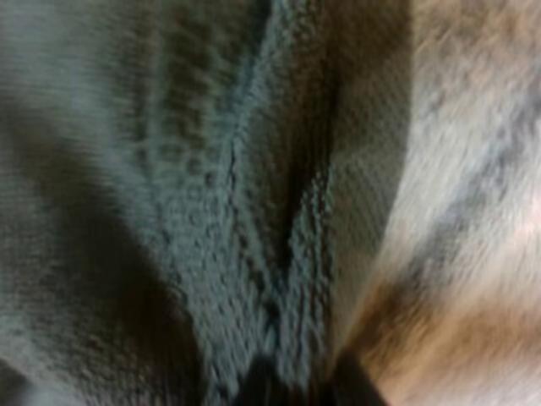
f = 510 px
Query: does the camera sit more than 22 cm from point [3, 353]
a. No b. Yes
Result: a. No
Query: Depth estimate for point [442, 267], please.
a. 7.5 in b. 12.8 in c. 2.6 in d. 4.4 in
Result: d. 4.4 in
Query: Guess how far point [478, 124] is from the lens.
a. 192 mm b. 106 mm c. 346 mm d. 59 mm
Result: b. 106 mm
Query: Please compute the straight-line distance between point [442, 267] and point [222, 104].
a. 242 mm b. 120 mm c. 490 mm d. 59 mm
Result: d. 59 mm
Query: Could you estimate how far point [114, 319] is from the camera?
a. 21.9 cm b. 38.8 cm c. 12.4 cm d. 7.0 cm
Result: c. 12.4 cm
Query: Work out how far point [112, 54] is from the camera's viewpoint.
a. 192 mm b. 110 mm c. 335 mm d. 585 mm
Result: b. 110 mm
